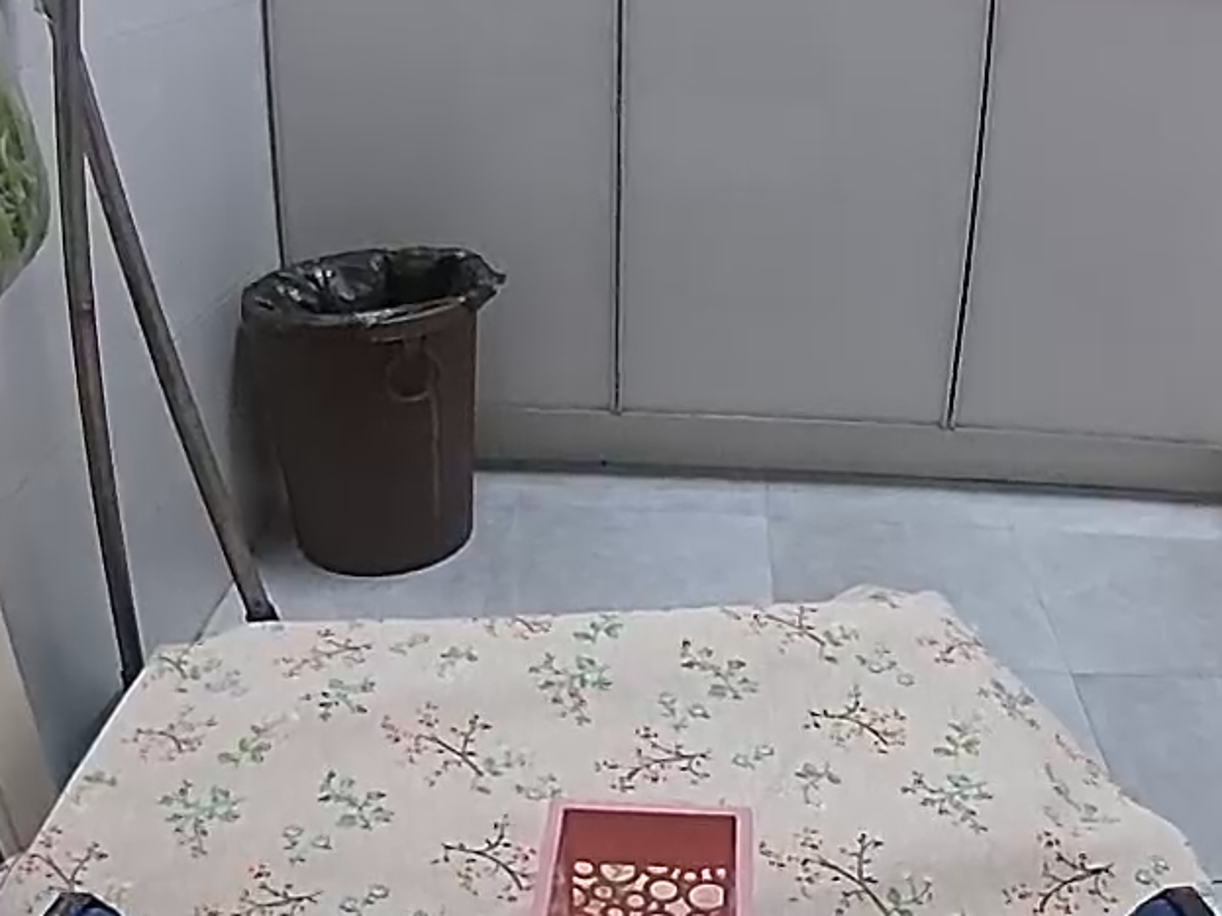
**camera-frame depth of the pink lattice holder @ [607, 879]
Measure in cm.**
about 47.8 cm

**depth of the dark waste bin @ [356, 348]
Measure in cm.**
about 115.9 cm

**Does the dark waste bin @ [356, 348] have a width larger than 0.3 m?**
no

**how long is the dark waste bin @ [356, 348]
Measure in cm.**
about 36.9 cm

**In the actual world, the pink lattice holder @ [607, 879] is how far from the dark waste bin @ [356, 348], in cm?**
about 80.8 cm

